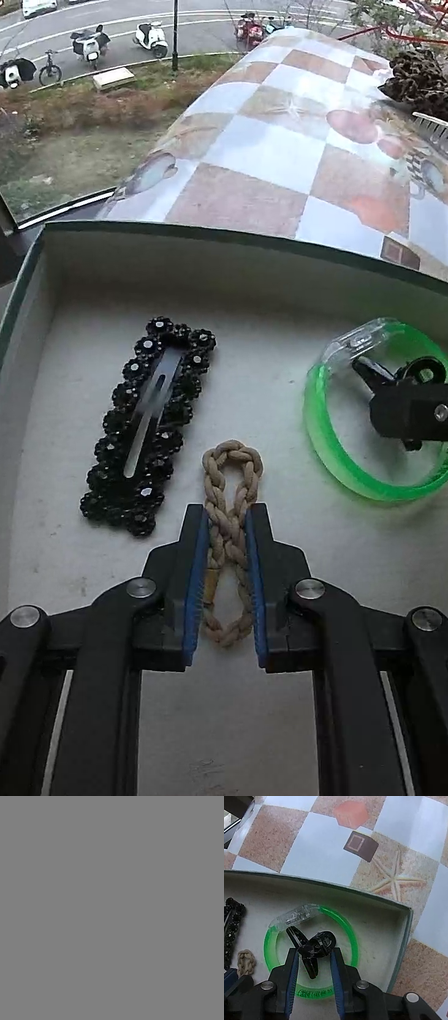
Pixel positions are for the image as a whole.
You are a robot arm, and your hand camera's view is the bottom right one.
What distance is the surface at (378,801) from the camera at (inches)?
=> 5.0
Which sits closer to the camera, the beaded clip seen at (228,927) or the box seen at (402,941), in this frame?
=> box
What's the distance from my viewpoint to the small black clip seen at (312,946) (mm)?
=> 117
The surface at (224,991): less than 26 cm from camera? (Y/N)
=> Y.
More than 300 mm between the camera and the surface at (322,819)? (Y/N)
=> N.
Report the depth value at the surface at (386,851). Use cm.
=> 12.7
